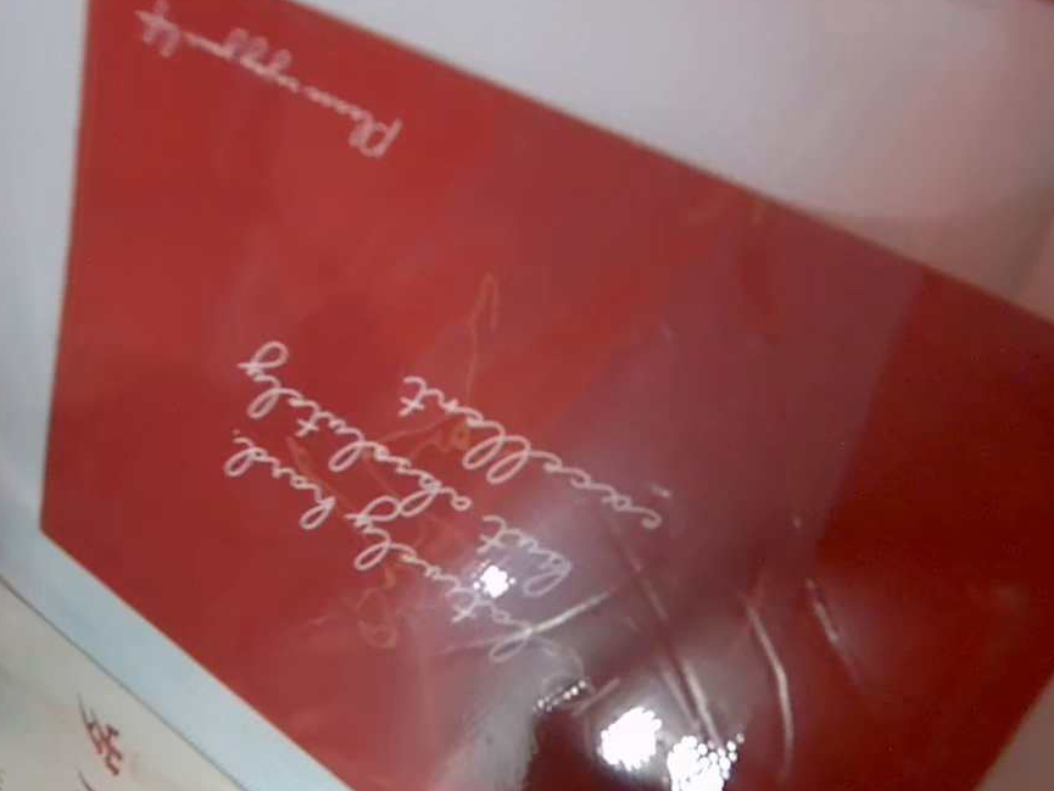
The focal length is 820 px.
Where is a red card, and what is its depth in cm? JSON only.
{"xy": [643, 517], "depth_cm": 10.0}
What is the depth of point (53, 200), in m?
0.14
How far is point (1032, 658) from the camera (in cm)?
8.6
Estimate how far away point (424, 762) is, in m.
0.12
